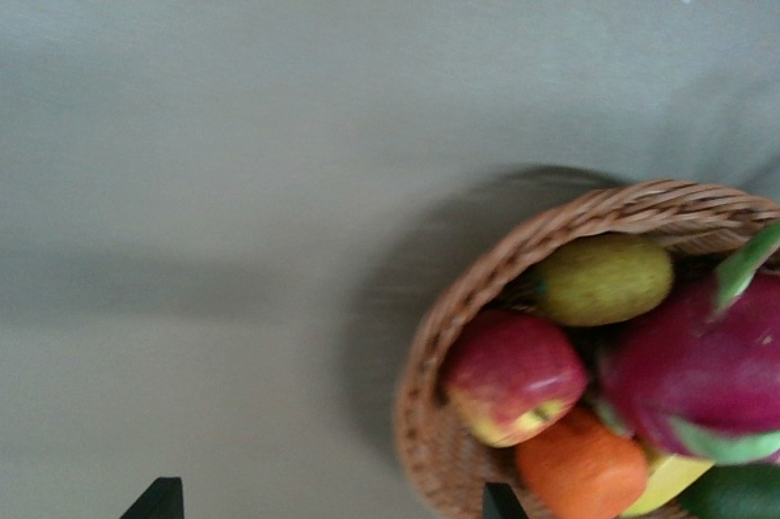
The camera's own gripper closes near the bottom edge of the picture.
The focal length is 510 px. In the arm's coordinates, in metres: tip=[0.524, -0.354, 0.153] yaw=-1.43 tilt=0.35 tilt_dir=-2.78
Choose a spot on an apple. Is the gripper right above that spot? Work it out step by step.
Apple: pixel (513, 378)
Spot straight below the gripper: (325, 312)
Error right in the picture: about 0.091 m
Error up in the picture: about -0.008 m
Picture right, in the arm's axes = (cos(yaw), sin(yaw)) = (cos(-1.43), sin(-1.43)) = (0.140, -0.990)
Picture up, in the arm's axes = (-sin(yaw), cos(yaw)) = (0.990, 0.140)
Move = error right * picture right + error up * picture up = 0.091 * (0.140, -0.990) + (-0.008) * (0.990, 0.140) = (0.005, -0.091) m
Goal = tip + move = (0.524, -0.354) + (0.005, -0.091) = (0.529, -0.445) m
Length of the move = sqrt(0.005^2 + (-0.091)^2) = 0.091 m
Lined up (within 0.02 m)? 0.091 >= 0.02, so no
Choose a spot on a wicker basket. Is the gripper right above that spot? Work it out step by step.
Wicker basket: pixel (694, 218)
Spot straight below the gripper: (325, 312)
Error right in the picture: about 0.175 m
Error up in the picture: about 0.066 m
Picture right, in the arm's axes = (cos(yaw), sin(yaw)) = (cos(-1.43), sin(-1.43)) = (0.140, -0.990)
Picture up, in the arm's axes = (-sin(yaw), cos(yaw)) = (0.990, 0.140)
Move = error right * picture right + error up * picture up = 0.175 * (0.140, -0.990) + 0.066 * (0.990, 0.140) = (0.090, -0.164) m
Goal = tip + move = (0.524, -0.354) + (0.090, -0.164) = (0.614, -0.518) m
Length of the move = sqrt(0.090^2 + (-0.164)^2) = 0.187 m
Lined up (within 0.02 m)? 0.187 >= 0.02, so no
